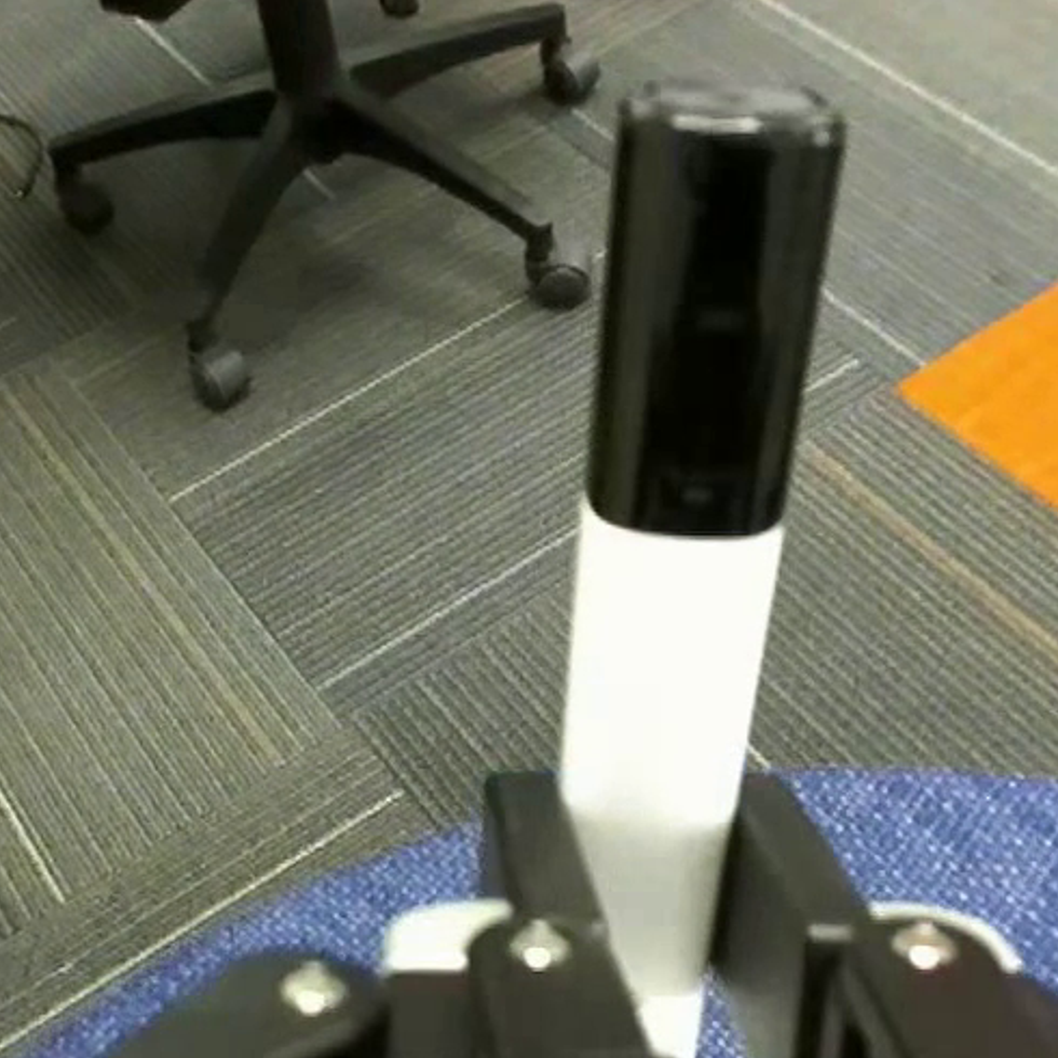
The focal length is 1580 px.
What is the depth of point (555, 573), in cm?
128.9
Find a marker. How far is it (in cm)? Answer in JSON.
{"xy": [730, 154], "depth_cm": 12.3}
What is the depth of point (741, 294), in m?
0.128
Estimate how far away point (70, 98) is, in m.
1.740
